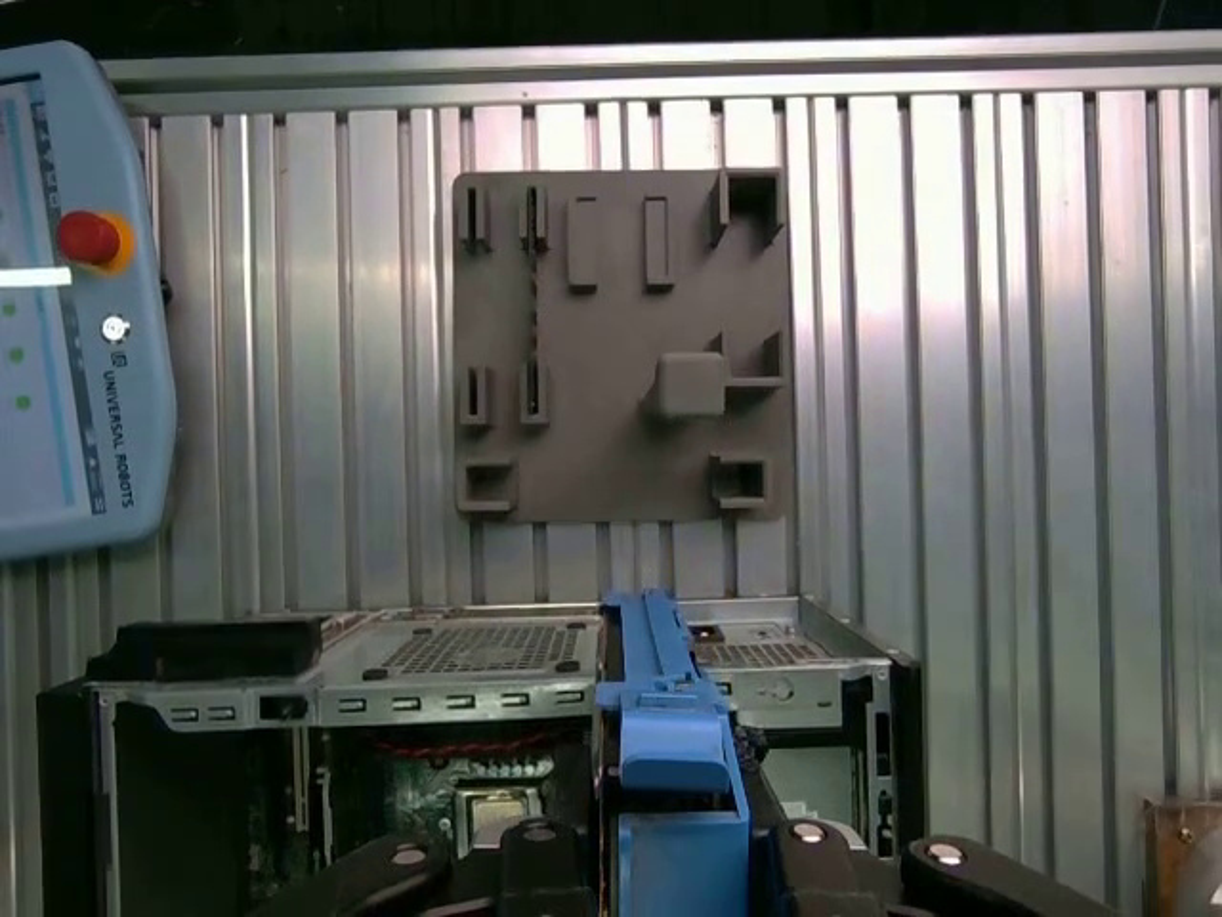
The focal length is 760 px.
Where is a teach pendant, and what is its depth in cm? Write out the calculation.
Location: (79, 306)
Edge pixels: (88, 56), (88, 547)
Size in pixels = 547 − 56 = 491 px
Real size ≈ 28.6 cm
Depth = focal length × real size / size in pixels = 760 × 28.6 / 491 = 44.3 cm
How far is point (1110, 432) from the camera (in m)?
0.475
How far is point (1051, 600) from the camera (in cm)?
47.4
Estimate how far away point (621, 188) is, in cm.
46.4
